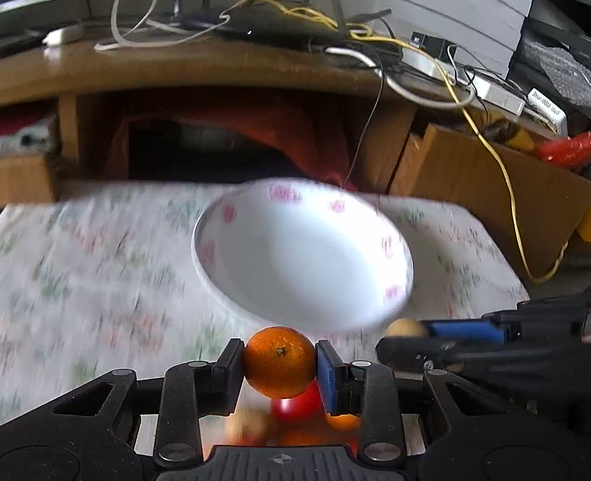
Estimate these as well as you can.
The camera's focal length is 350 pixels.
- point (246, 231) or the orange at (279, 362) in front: orange at (279, 362)
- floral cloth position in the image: (64, 289)
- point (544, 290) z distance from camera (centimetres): 78.6
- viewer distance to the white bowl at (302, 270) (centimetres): 29.5
